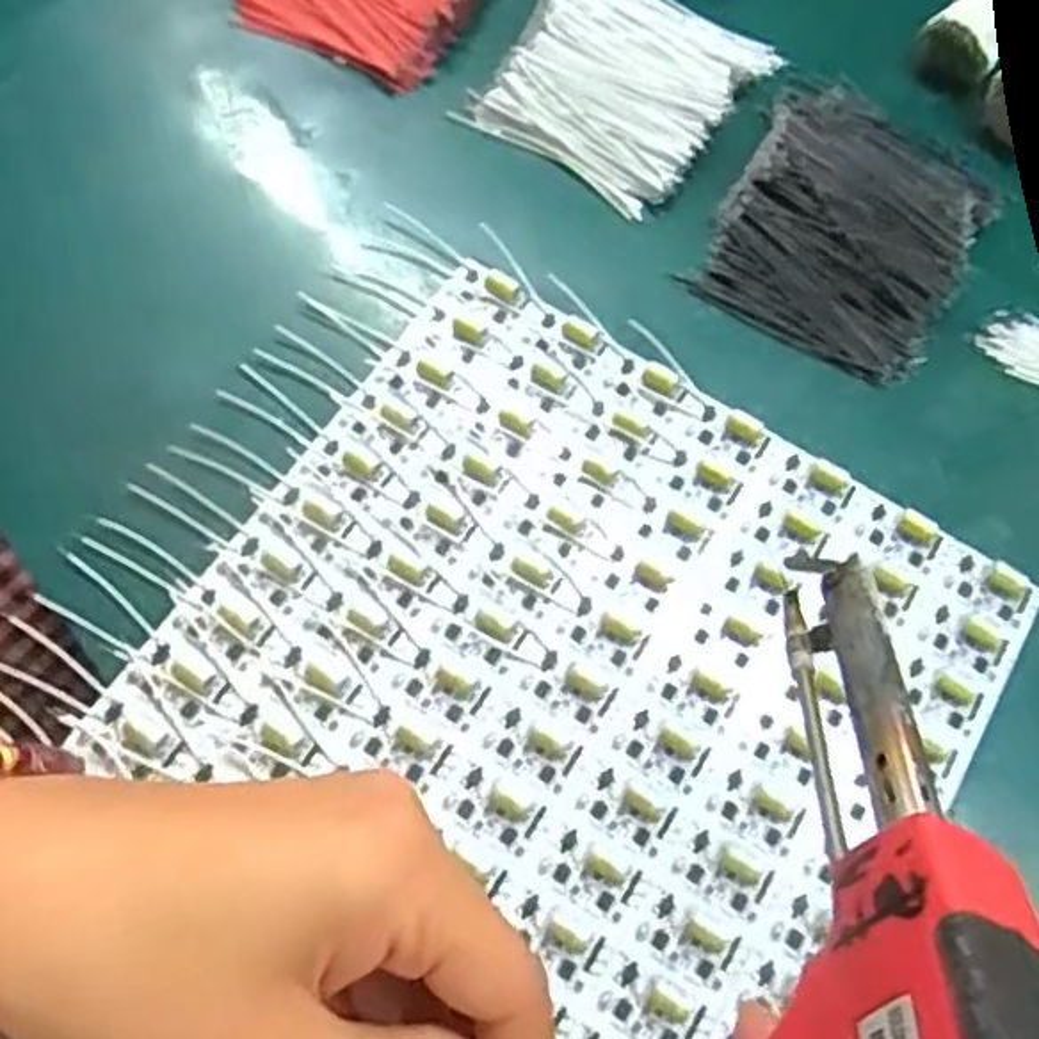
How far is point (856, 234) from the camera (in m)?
0.408
